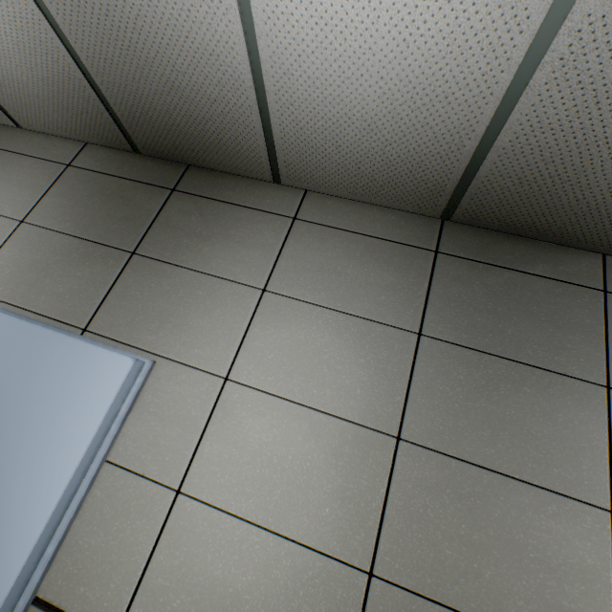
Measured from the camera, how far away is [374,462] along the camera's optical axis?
128cm

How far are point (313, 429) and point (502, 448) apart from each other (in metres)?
0.79

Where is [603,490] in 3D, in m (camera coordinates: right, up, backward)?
(1.16, -0.72, -1.19)

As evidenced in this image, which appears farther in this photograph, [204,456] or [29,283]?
[29,283]

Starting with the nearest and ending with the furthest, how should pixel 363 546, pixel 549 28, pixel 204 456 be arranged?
pixel 549 28, pixel 363 546, pixel 204 456

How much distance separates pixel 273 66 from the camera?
1264 millimetres

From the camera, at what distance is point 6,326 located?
144 cm

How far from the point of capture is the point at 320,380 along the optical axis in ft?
4.66

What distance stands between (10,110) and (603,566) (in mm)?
3959

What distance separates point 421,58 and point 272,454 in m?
1.62

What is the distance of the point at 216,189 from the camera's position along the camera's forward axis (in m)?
1.92

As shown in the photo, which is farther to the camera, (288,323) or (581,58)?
(288,323)

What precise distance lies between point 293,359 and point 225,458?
0.51m

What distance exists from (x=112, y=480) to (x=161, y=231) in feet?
4.22

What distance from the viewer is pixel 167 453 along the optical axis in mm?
1334

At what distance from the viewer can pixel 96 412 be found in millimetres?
1201

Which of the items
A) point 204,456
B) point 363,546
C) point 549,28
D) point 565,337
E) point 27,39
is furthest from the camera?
point 27,39

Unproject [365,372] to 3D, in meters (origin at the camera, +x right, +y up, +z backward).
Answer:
(0.28, -0.31, -1.42)

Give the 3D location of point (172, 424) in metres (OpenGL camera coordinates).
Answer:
(-0.60, -0.53, -1.38)

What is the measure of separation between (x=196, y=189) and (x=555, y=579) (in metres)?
2.48

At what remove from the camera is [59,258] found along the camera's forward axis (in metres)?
1.78

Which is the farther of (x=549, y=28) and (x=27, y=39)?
(x=27, y=39)

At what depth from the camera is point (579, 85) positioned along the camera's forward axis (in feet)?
3.29
